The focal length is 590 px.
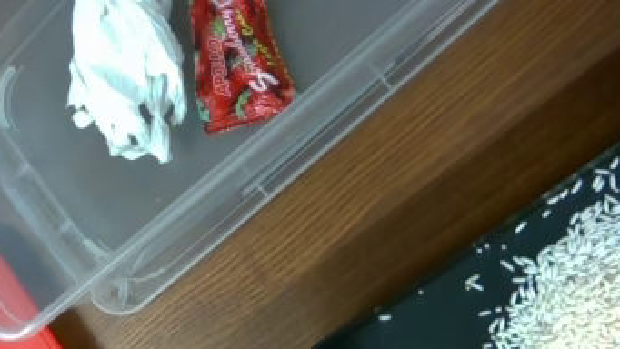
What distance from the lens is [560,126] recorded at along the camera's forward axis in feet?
1.03

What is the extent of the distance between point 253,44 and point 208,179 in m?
0.11

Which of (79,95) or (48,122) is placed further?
(48,122)

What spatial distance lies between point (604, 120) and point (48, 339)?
318 mm

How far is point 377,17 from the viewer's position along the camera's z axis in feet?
1.06

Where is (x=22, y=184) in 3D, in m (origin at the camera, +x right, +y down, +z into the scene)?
(-0.176, 0.005, 0.339)

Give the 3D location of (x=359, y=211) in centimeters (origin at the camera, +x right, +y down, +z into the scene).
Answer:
(2.4, 2.0, 32.0)

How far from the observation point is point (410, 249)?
316 millimetres

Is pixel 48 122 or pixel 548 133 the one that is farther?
pixel 48 122

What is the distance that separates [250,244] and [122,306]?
0.08 metres

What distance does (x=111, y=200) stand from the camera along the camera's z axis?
0.33 m

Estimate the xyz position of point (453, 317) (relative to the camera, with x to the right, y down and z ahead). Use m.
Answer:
(0.071, 0.072, 0.309)

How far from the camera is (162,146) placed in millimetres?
317

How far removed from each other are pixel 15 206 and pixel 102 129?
0.250ft

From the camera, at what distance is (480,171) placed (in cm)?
31.5

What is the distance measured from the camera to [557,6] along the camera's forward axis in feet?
1.04

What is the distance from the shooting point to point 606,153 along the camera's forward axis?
302 millimetres

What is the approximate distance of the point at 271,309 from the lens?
322 millimetres

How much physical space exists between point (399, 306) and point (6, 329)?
192mm

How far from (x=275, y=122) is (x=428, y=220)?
124mm

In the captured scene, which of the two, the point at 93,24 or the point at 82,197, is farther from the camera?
the point at 82,197
